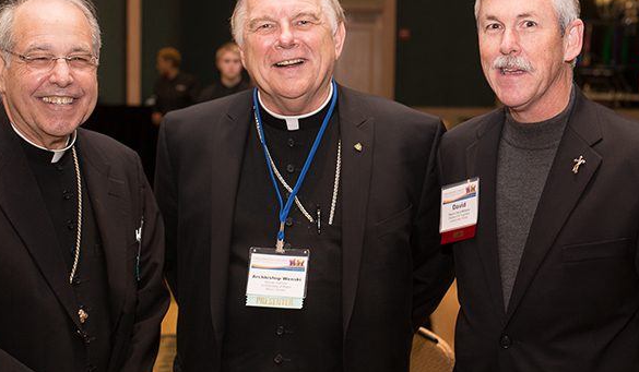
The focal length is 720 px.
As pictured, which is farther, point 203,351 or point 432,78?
point 432,78

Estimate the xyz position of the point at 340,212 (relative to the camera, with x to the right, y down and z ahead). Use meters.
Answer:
(0.06, 0.08, 2.16)

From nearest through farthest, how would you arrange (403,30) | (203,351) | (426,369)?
(203,351), (426,369), (403,30)

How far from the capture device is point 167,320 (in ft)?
18.5

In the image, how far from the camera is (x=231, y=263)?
2154 mm

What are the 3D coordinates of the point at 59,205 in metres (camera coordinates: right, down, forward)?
(-0.71, 0.05, 1.96)

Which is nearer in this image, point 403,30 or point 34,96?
point 34,96

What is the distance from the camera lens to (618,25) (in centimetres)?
1284

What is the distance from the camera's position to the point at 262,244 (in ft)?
7.09

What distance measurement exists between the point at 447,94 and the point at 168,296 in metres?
11.0

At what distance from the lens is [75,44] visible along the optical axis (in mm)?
1911

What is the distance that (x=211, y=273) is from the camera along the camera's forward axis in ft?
6.83

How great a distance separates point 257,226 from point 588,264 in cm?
94

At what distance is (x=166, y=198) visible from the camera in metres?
2.36

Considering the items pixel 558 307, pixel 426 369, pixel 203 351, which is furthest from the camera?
pixel 426 369

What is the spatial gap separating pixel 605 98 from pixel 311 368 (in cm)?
1203

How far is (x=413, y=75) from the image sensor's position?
12.7m

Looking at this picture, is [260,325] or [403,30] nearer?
[260,325]

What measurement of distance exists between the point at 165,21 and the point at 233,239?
9.70m

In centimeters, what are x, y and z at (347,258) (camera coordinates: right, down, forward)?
(8, 21, 205)

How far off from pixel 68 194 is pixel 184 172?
39 cm

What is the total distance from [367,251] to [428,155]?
40cm

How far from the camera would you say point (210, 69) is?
12.5m
